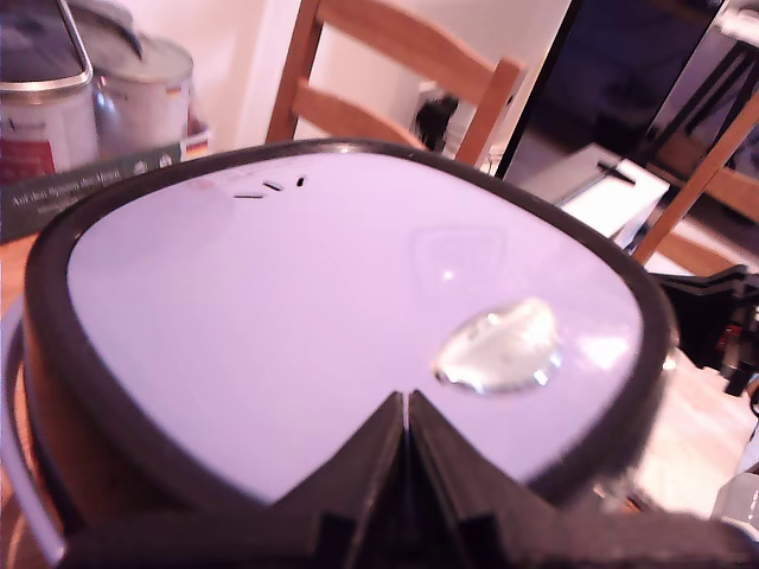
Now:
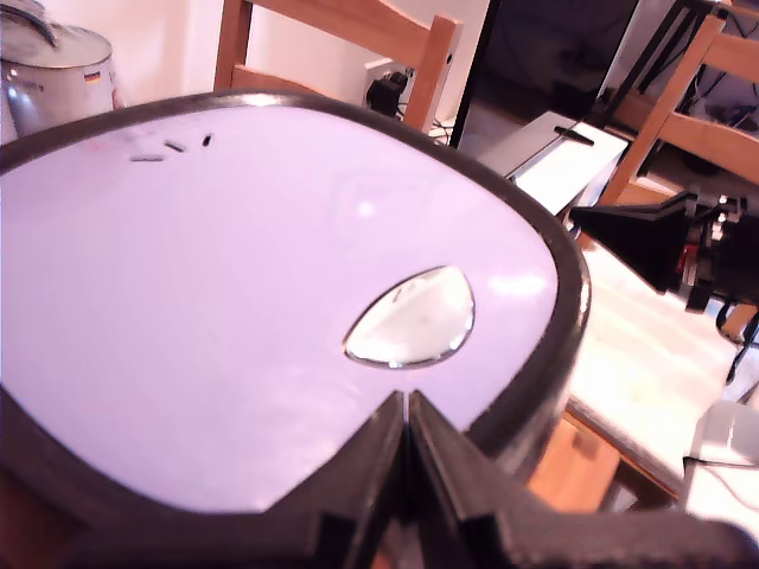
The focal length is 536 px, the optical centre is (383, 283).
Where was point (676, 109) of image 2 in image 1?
[725, 164]
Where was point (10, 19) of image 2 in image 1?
[101, 28]
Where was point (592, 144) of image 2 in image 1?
[633, 184]
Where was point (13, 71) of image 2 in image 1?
[103, 80]
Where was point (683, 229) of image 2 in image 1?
[729, 309]
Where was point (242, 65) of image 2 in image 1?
[306, 84]
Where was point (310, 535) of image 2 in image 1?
on the gripper
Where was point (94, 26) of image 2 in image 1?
[172, 34]
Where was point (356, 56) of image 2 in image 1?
[411, 79]
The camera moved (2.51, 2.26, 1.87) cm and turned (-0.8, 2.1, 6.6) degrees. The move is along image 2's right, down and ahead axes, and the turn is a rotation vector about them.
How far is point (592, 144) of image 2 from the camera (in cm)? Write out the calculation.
In image 1: (633, 184)
Lens distortion: small
Without the rotation = (633, 184) rotated by (0.8, -2.1, -6.6) degrees = (597, 151)
Disparity in y = 151 - 144 = 7 px, too small to triangulate
Estimated depth ~ 213.5 cm
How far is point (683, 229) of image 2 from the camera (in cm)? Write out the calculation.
In image 1: (729, 309)
Lens distortion: small
Without the rotation = (729, 309) rotated by (0.8, -2.1, -6.6) degrees = (702, 263)
Disparity in y = 263 - 229 = 34 px
Pixels from centre = 263 - 283 = -20 px
Depth = (focal length * move down - pixels from centre * move ahead) / disparity = (536 * 2.26 - (-20) * 1.87) / 34 = (1211.36 - (-37.4)) / 34 = 1248.76 / 34 = 36.7 cm
